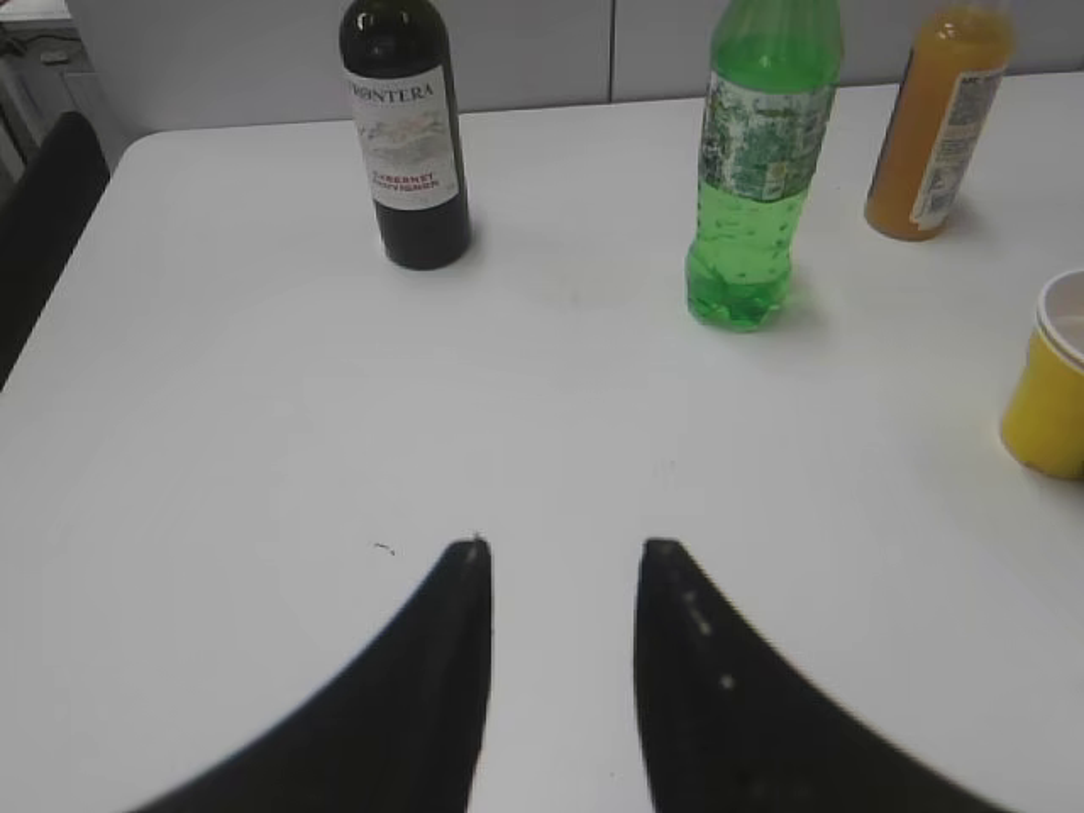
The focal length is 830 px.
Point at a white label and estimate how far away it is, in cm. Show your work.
Location: (400, 114)
Endpoints: (396, 80), (414, 209)
Size in the image = sqrt((414 - 396)**2 + (209 - 80)**2) = 130 px
True size ~ 8.1 cm
Depth = focal length * true size / size in the image = 830 * 8.1 / 130 = 51.7 cm
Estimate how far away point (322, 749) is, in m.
0.07
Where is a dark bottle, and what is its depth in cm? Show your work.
Location: (393, 41)
Endpoints: (362, 138), (457, 126)
Size in the image = sqrt((457 - 362)**2 + (138 - 126)**2) = 96 px
True size ~ 5.7 cm
Depth = focal length * true size / size in the image = 830 * 5.7 / 96 = 49.3 cm
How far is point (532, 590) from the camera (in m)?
0.39
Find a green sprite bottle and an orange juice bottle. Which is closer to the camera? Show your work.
Green sprite bottle: at (776, 49), depth ~ 37.9 cm
Orange juice bottle: at (961, 51), depth ~ 47.0 cm
Compare the depths: 37.9 < 47.0
Closer: green sprite bottle
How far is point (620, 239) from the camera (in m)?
0.58
